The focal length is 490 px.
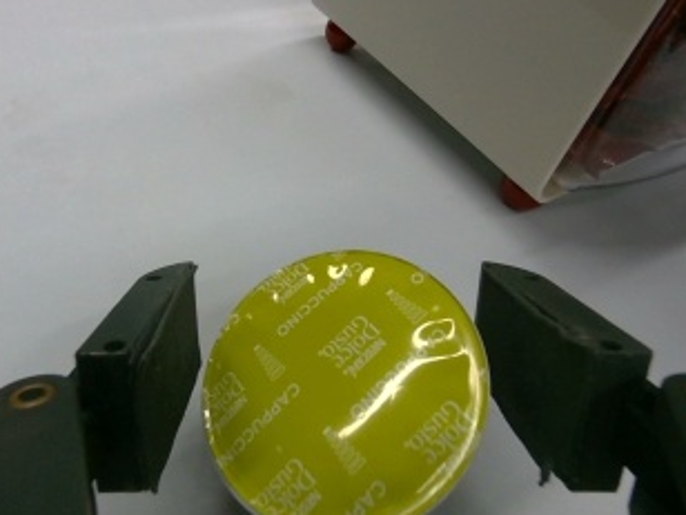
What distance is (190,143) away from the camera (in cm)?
18.0

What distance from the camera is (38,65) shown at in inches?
7.91

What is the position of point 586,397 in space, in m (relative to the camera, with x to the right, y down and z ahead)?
(0.034, 0.020, 0.070)

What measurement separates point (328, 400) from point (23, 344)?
86 mm

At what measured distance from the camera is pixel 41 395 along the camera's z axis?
0.062 m

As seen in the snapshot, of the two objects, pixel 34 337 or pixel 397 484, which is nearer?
pixel 397 484

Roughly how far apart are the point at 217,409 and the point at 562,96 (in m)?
0.123

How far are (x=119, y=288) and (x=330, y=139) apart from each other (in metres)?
0.102

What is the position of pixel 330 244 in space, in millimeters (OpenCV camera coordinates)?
(-4, -4, 157)

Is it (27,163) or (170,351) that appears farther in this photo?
(27,163)

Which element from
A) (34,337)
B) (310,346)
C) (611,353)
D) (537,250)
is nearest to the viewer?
(611,353)

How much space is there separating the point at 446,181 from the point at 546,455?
0.405ft

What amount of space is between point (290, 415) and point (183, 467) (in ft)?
0.126

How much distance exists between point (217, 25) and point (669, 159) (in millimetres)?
209

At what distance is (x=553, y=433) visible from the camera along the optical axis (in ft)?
0.252

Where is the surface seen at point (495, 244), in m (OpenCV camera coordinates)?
(0.051, -0.004, 0.169)

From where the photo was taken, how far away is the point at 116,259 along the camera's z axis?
139mm

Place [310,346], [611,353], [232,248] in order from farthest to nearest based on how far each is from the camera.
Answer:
[232,248] → [310,346] → [611,353]

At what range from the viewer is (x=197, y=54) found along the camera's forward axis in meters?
0.225

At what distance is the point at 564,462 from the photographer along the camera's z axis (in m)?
0.074

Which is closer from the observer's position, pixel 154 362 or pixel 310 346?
pixel 154 362

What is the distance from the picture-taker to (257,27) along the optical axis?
25.0 centimetres

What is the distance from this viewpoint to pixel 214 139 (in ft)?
0.602
